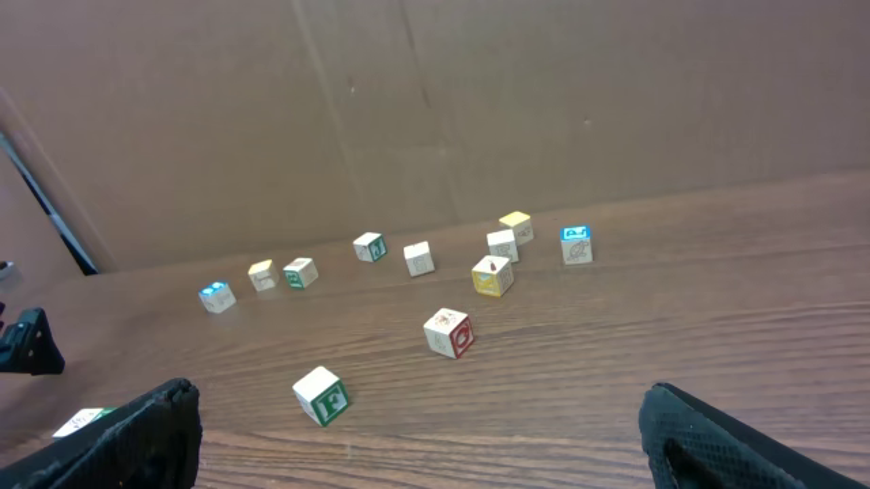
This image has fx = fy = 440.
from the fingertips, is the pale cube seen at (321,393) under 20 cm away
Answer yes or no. No
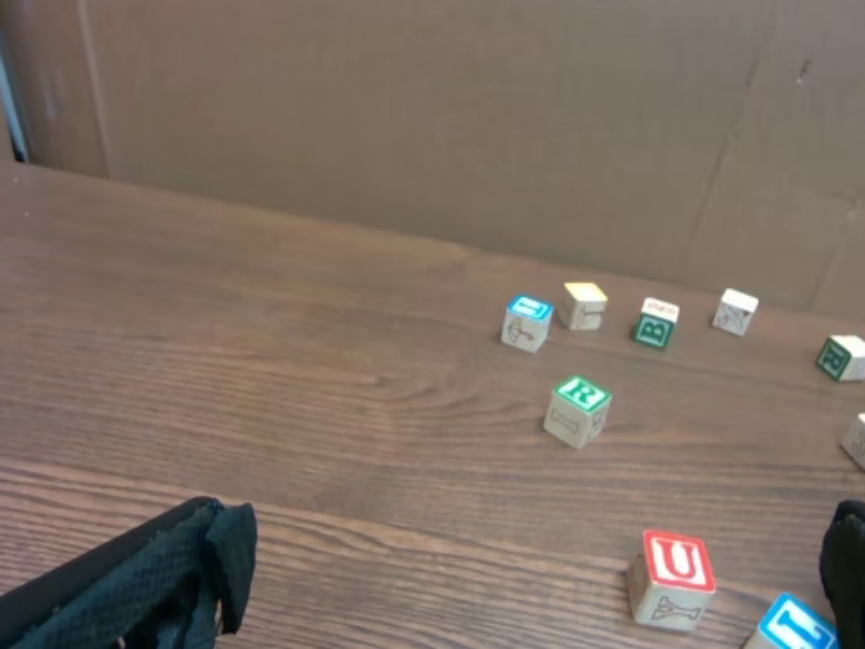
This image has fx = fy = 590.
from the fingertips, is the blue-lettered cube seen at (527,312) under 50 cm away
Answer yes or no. Yes
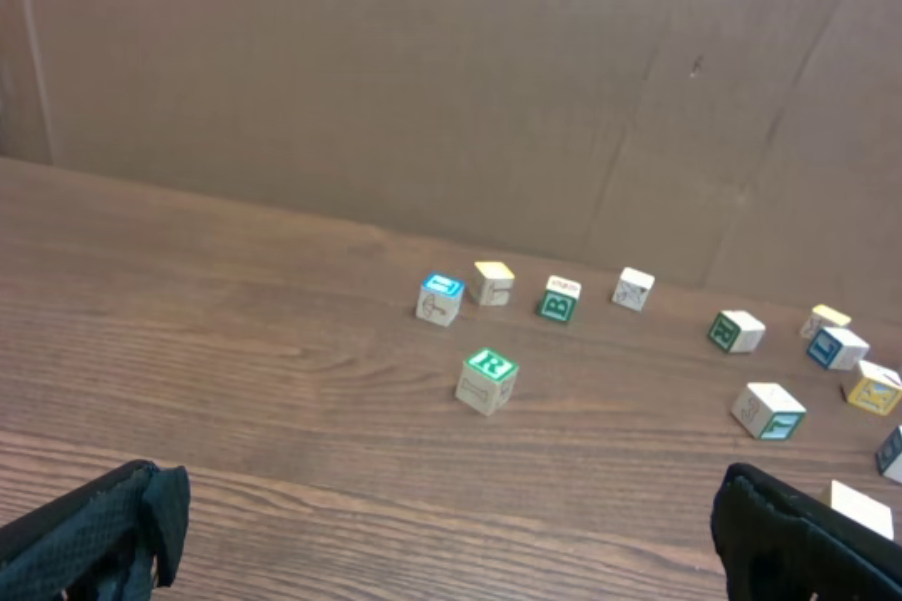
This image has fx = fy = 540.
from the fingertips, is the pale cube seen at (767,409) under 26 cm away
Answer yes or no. No
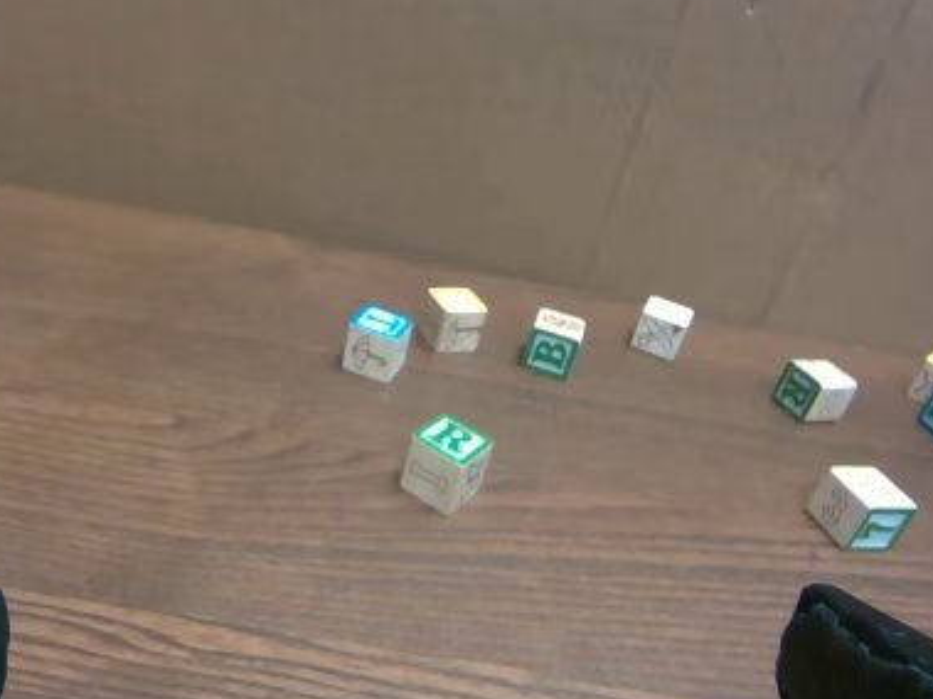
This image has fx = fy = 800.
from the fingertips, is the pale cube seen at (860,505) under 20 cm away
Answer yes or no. No
